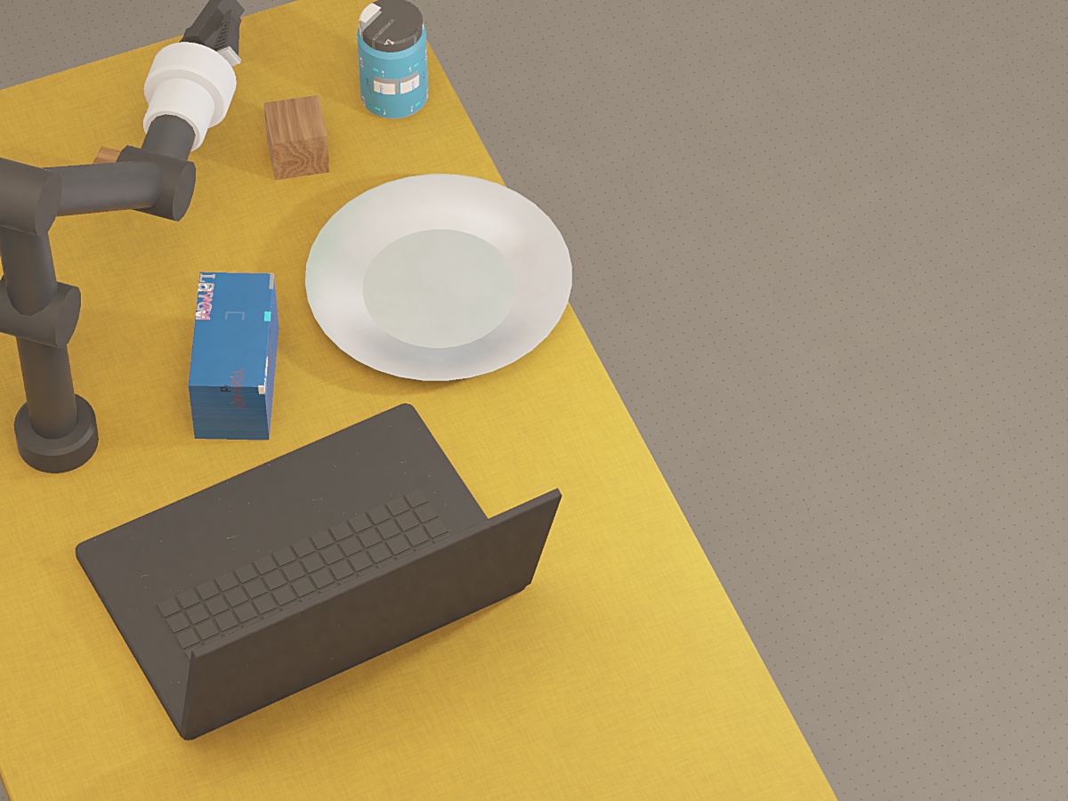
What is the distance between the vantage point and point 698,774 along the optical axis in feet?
11.103

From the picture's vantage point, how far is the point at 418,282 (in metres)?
3.712

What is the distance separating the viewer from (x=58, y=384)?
137.93 inches

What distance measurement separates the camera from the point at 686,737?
11.179 ft

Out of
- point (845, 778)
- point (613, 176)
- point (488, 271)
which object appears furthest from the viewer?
point (613, 176)

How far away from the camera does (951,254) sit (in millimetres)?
4731

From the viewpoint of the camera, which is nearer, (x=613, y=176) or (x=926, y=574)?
(x=926, y=574)

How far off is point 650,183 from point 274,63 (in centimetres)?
99.8

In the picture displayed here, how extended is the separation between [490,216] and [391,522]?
0.371 m

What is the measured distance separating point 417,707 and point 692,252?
141.3 cm

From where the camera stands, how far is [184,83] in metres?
3.627

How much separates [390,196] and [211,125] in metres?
0.195

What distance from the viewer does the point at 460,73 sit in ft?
16.116

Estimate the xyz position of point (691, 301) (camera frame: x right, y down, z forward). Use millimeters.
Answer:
(187, -118, 4689)

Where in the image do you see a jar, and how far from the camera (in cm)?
(392, 59), 376.7 cm

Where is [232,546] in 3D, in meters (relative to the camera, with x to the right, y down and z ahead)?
(-0.270, 0.131, 3.517)

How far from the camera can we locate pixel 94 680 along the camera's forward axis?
11.304 ft

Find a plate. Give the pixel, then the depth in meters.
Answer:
(438, 277), 3.716 meters

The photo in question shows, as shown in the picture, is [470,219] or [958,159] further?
[958,159]
